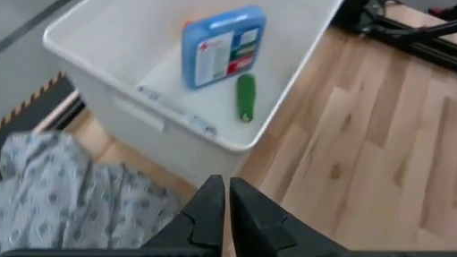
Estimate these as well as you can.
### Suppose you drive the end effector forward by 500 millimeters. Would you still come up short of the white basket located at x=113, y=39?
no

### left/right distance from the fingertips to the white basket located at x=113, y=39
I need it in millimeters.
156 millimeters left

### Am I supposed to move up or down in my camera frame to point at the white basket located at x=113, y=39?
up

